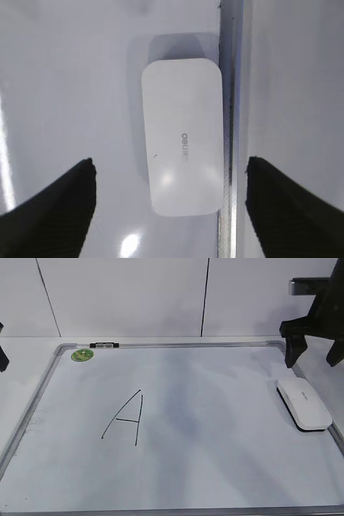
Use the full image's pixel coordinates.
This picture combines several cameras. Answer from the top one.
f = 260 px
The eraser at column 182, row 137 is located 99 millimetres from the end effector's fingertips.
